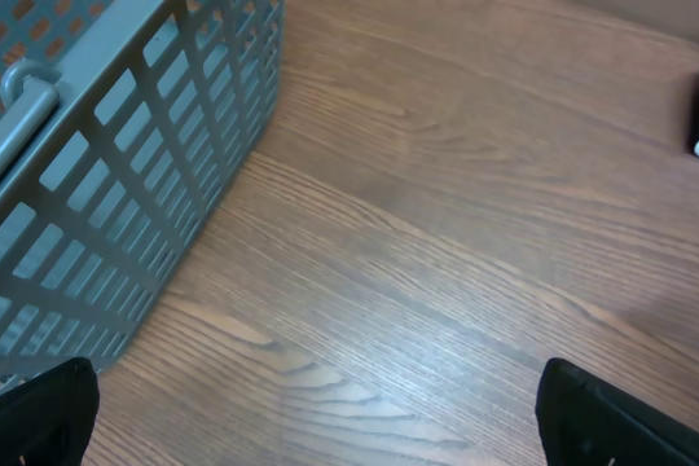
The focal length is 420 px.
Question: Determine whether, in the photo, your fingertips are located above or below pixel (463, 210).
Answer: The fingertips appear below pixel (463, 210) in the photo.

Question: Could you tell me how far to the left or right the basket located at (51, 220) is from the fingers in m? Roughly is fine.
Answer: Around 0.11 m left.

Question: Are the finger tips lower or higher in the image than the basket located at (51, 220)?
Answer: The finger tips are lower in the image.

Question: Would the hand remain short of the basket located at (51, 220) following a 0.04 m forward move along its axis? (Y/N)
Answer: Y

